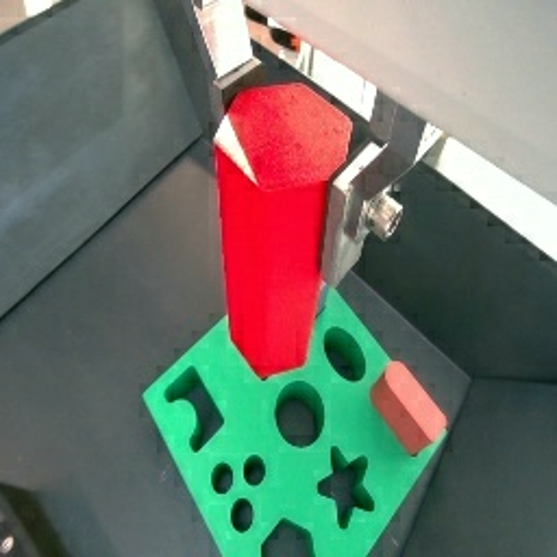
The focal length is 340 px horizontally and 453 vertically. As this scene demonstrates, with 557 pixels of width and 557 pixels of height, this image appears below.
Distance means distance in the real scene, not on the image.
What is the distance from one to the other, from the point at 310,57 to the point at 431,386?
0.364 m

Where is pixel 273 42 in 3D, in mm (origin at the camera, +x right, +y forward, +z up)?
(1, 478, 251)

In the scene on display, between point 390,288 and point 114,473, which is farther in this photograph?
point 390,288

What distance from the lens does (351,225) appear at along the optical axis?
12.1 centimetres

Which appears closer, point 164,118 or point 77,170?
point 77,170

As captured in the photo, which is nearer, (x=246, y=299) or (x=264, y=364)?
(x=246, y=299)

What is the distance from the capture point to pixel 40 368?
416 millimetres

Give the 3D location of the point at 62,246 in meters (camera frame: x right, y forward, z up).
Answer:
(-0.292, 0.468, 0.033)

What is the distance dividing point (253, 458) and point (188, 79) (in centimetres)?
45.1

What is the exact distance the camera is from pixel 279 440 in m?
0.347

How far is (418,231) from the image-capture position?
406mm

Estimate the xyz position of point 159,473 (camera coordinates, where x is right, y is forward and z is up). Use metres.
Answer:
(-0.125, 0.376, -0.163)

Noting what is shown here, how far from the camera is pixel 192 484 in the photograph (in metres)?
0.328

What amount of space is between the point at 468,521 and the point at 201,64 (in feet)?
1.834

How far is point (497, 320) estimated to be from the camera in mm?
383

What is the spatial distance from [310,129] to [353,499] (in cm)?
33.7

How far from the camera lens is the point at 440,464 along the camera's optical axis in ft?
1.278

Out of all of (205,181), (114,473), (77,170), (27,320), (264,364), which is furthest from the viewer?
(205,181)

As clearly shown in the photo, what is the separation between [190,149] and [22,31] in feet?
0.795

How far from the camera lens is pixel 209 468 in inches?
13.13

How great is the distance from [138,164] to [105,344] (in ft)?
0.711

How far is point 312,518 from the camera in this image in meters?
0.320

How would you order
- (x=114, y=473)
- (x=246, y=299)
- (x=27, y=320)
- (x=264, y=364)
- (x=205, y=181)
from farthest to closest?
(x=205, y=181)
(x=27, y=320)
(x=114, y=473)
(x=264, y=364)
(x=246, y=299)
